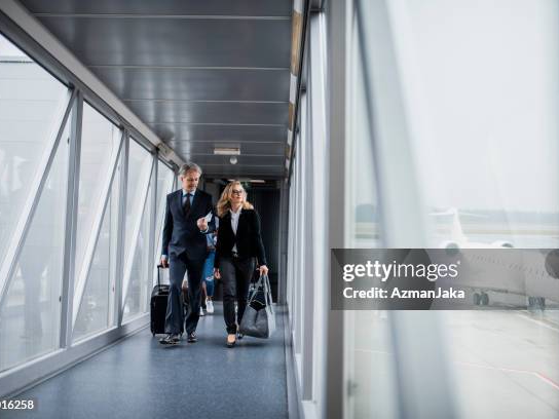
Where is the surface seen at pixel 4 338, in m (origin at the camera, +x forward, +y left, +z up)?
(3.24, 1.73, -0.81)

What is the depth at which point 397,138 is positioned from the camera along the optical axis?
102cm

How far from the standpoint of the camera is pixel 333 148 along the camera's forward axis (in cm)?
150

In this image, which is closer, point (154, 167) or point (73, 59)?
point (73, 59)

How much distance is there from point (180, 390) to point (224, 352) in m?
1.29

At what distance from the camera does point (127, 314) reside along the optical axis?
603 cm

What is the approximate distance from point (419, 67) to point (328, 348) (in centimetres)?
88

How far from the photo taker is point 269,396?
311cm

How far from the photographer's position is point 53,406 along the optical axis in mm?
2902

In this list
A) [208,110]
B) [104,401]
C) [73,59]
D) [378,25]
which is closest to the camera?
[378,25]

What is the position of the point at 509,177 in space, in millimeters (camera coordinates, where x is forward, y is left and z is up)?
(617, -272, 38)

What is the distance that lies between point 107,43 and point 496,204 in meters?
3.55

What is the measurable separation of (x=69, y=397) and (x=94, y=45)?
238cm

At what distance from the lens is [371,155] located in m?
1.26

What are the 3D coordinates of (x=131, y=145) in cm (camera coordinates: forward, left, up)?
(615, 177, 77)

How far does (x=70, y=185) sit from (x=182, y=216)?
105 cm

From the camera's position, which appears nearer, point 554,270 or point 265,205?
point 554,270

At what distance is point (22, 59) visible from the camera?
3.45 meters

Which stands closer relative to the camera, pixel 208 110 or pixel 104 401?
pixel 104 401

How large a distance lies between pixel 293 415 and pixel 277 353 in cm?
192

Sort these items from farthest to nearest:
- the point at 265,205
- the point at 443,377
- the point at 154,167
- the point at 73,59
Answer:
1. the point at 265,205
2. the point at 154,167
3. the point at 73,59
4. the point at 443,377

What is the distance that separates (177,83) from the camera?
4.55 m

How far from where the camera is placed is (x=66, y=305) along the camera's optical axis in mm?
4042
